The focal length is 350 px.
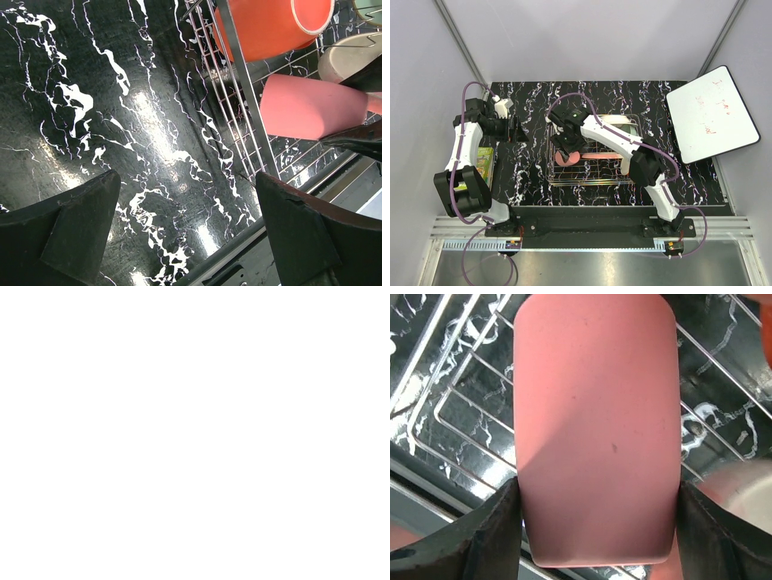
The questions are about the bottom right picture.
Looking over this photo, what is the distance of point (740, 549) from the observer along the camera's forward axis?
0.072 m

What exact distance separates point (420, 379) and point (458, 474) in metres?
0.089

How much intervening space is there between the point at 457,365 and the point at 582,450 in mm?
165

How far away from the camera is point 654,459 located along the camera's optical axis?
12.1 centimetres

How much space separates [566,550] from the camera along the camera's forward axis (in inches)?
4.58

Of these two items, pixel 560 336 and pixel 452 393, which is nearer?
pixel 560 336

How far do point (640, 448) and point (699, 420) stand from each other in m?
0.135

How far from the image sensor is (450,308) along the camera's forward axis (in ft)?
0.743

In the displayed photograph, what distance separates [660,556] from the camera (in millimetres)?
121

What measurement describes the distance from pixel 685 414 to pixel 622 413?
0.133 m

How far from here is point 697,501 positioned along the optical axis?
110 mm

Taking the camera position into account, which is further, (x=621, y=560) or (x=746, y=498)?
(x=746, y=498)

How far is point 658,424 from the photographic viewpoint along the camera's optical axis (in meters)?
0.125

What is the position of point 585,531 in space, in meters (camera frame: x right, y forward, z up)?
(0.002, 0.115, -0.031)

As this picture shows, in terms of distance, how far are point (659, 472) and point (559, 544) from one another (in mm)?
42

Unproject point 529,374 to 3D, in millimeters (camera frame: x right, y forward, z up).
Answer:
(-19, 131, 23)

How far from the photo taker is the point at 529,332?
0.133 metres

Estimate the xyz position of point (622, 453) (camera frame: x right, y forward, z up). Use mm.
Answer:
(14, 118, -6)

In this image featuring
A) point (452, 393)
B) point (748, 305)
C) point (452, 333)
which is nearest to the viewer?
point (748, 305)

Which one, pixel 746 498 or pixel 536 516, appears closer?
pixel 536 516

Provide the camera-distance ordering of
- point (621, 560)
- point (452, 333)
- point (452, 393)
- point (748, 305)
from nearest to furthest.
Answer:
point (621, 560) < point (748, 305) < point (452, 333) < point (452, 393)

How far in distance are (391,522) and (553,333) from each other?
0.143m

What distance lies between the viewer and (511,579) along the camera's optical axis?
10.7 centimetres
